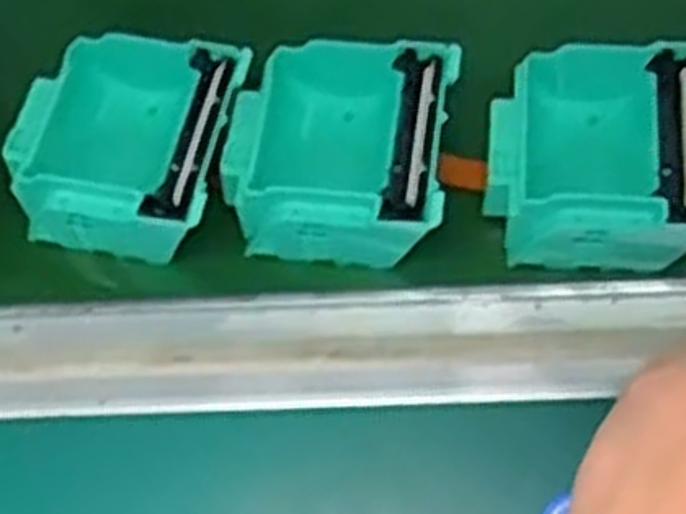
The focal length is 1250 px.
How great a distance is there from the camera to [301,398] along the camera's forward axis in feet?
1.391

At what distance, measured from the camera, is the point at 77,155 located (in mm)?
455

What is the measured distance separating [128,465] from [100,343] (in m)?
0.045

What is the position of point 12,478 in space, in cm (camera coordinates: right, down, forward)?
(-10.8, 7.2, 42.7)

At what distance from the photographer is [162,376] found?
0.435 meters

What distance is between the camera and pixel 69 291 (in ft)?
1.510

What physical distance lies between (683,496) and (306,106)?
0.716 ft

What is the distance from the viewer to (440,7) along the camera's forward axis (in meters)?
0.501

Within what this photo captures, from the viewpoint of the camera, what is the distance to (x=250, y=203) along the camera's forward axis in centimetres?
43.0

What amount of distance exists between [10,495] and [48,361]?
0.149 ft

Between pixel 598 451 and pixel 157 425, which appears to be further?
pixel 157 425

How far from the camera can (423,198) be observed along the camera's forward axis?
1.373 ft

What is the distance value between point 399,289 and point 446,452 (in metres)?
0.064

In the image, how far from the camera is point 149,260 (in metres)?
0.457

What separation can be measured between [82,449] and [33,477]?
0.018 meters

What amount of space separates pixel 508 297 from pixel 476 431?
5.0 centimetres

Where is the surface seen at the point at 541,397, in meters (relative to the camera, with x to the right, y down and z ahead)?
(0.066, 0.047, 0.415)

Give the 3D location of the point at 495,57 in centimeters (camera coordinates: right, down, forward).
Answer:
(6.1, -7.9, 49.0)

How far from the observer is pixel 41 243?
0.463m
